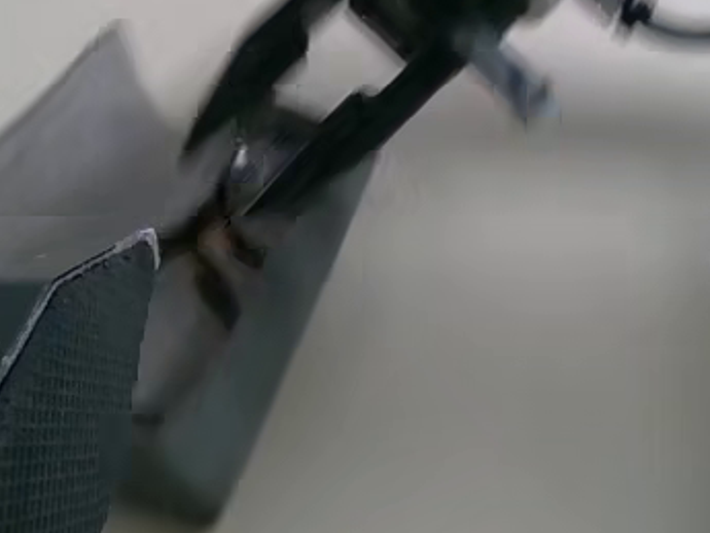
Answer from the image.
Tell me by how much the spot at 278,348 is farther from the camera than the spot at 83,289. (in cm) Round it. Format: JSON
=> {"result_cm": 16}
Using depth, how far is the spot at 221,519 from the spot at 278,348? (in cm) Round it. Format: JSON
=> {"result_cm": 5}
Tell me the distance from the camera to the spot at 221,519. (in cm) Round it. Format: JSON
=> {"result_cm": 22}
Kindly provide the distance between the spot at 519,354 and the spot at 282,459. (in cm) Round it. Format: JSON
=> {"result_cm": 8}
